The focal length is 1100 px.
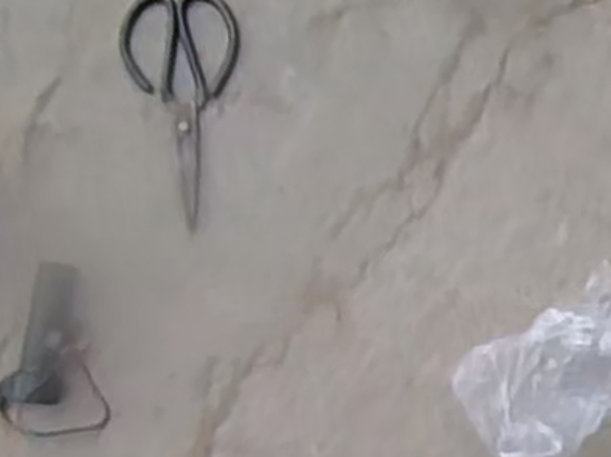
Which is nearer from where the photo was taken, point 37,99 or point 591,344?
point 591,344

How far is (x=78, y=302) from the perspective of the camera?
3.499 feet

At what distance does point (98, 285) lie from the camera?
1.065 m

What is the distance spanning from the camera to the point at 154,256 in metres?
1.055

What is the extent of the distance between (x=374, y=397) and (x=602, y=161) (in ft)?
0.992

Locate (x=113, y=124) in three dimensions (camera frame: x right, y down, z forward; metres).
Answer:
(-0.181, -0.099, 1.073)

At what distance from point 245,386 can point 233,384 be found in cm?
1.2

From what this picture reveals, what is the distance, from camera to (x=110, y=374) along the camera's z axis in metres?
1.051

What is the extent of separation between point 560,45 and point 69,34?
468mm

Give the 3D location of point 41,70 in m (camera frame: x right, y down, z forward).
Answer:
(-0.254, -0.152, 1.096)

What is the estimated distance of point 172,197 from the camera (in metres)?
1.055

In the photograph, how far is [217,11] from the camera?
1.058 meters

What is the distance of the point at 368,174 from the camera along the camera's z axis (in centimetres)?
102.2

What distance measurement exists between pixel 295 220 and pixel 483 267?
0.591 ft

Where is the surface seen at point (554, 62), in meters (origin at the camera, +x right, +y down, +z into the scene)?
(0.231, -0.154, 1.007)

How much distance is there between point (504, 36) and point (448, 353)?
0.300 meters

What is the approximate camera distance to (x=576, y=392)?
94.9cm

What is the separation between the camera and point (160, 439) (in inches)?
40.84

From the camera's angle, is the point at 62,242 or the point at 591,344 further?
the point at 62,242

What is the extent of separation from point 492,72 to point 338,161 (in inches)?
6.53
